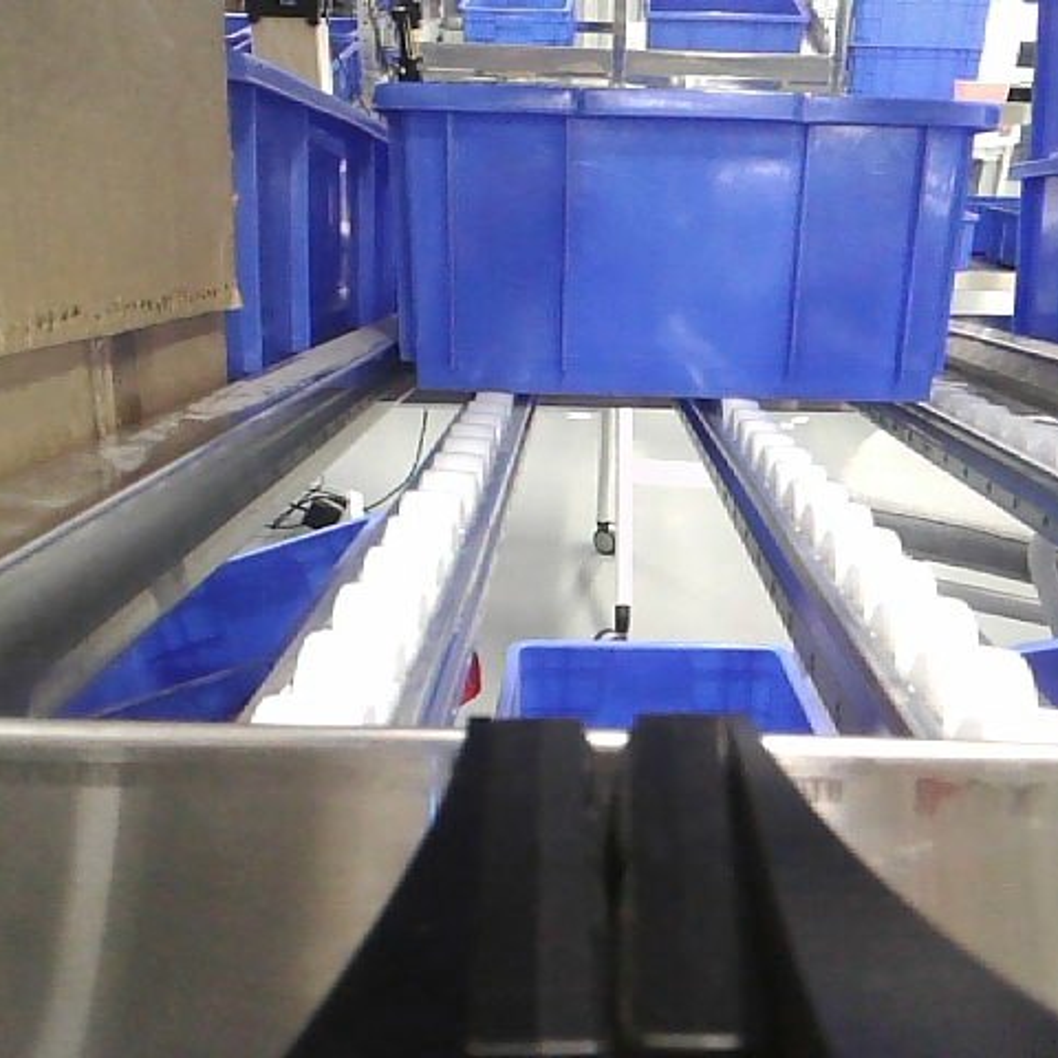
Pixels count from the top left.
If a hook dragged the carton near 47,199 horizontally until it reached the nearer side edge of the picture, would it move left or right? Left
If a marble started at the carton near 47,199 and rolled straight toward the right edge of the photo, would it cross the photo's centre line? Yes
